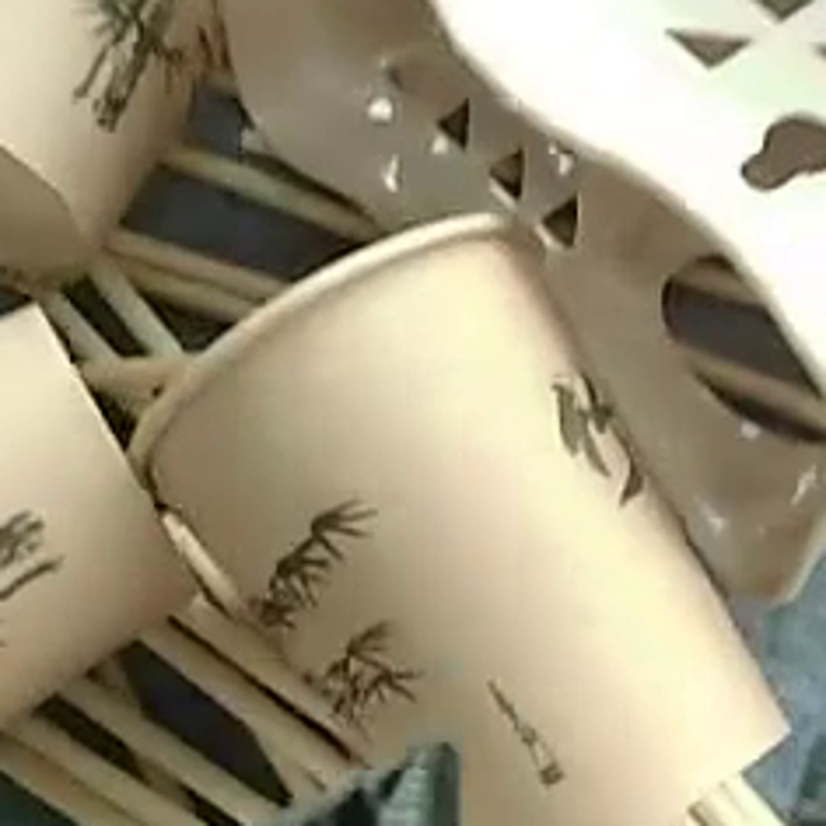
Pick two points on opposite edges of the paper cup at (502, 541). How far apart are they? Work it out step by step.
Real size ≈ 5.6 cm
Opposite edges: (299, 667), (633, 462)
Size in pixels = √((633 - 299)² + (667 - 462)²) = 392 px
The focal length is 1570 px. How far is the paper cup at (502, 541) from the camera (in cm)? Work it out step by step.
Depth = focal length · real size / size in pixels = 1570 · 5.6 / 392 = 22.4 cm
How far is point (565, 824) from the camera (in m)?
0.209
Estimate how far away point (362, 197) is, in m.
0.307
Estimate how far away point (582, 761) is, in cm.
20.8
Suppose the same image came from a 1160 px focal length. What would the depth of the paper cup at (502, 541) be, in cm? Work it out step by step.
Depth = focal length · real size / size in pixels = 1160 · 5.6 / 392 = 16.6 cm
